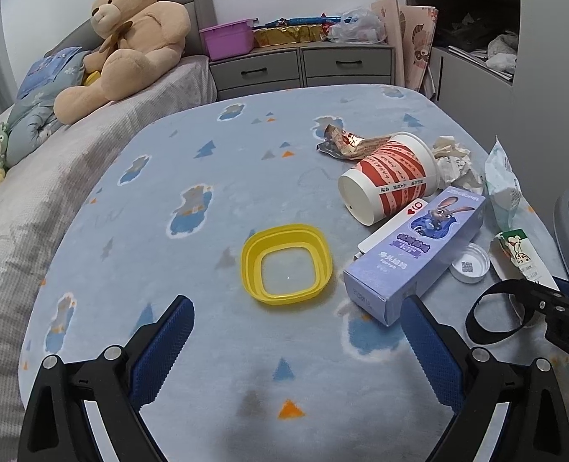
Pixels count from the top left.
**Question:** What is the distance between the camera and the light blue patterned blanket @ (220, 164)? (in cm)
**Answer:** 34.9

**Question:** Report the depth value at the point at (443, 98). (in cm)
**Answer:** 94.8

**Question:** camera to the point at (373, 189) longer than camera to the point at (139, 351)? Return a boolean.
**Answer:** True

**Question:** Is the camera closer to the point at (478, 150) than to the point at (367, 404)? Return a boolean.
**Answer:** False

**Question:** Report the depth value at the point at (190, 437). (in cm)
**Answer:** 13.0

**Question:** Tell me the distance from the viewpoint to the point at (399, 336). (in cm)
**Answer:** 16.2

